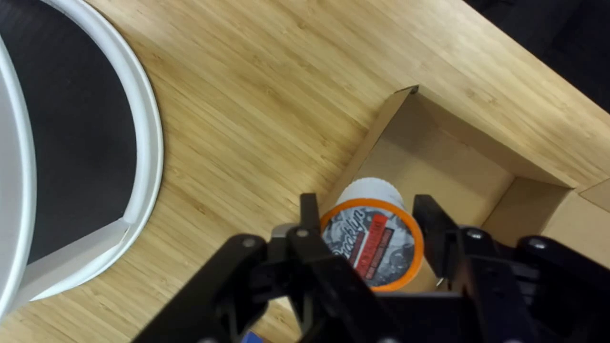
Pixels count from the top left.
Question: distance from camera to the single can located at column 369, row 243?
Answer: 16.1 centimetres

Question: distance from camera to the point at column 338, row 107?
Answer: 32.9 centimetres

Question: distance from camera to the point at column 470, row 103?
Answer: 32.7 centimetres

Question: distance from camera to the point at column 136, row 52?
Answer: 32.4 centimetres

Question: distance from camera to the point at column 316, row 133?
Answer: 33.2 centimetres

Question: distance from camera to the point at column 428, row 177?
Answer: 33.6 centimetres

